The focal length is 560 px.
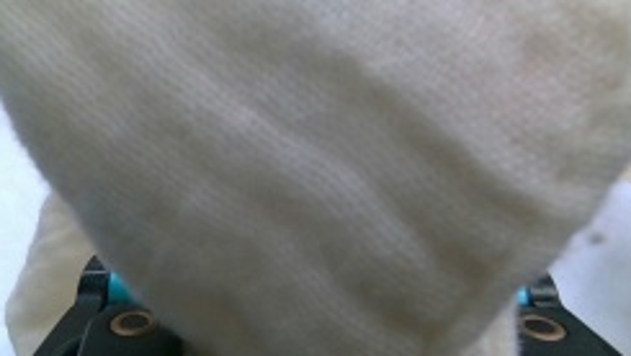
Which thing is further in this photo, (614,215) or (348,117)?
(614,215)

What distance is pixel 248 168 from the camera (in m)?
0.055

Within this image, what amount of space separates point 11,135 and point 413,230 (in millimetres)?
321

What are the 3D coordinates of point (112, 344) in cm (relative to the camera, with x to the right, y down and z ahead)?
(-2.7, 2.2, 7.0)

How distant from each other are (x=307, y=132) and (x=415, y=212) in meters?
0.013

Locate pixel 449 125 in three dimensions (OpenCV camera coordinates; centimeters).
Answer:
(1.2, -0.5, 5.4)

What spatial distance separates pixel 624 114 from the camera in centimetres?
5.7

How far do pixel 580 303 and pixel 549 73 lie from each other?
302mm

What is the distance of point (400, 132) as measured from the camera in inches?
2.14

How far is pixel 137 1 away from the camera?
52 millimetres

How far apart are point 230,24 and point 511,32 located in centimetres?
2.6

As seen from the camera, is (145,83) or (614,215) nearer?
(145,83)

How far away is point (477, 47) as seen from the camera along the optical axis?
0.180ft

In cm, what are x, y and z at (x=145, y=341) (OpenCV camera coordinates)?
(-2.3, 2.2, 7.1)

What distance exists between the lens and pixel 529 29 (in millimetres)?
56

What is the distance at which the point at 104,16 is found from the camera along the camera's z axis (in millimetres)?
52

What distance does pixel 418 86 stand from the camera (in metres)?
0.054

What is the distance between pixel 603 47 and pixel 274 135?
32 mm

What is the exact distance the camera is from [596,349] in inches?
3.02

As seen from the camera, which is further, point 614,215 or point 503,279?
point 614,215

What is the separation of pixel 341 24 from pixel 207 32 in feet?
0.041
